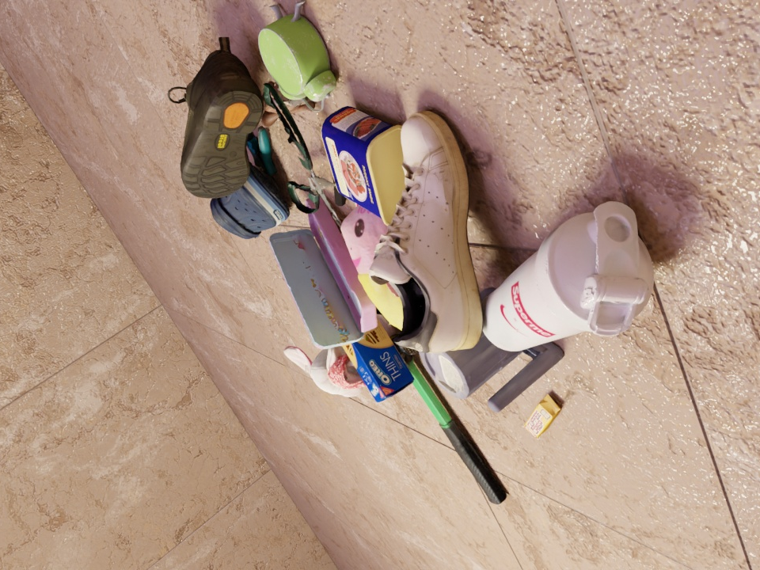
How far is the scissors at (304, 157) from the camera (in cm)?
92.0
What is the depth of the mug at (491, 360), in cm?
80.0
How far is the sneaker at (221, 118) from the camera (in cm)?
97.2
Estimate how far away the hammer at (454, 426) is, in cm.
113.4
